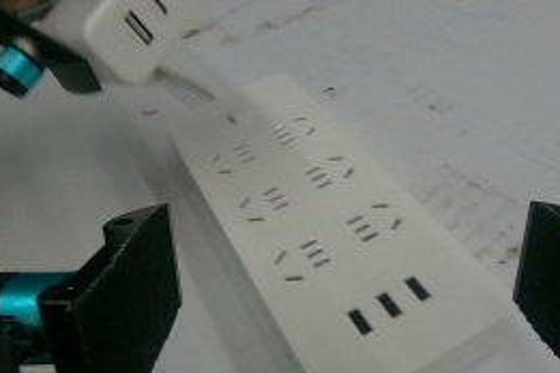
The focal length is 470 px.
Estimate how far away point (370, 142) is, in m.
0.296
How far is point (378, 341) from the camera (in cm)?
18.1
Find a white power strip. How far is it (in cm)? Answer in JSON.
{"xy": [382, 299], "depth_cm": 19.2}
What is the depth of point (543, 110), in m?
0.291
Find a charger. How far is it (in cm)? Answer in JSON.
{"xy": [123, 33], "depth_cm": 19.8}
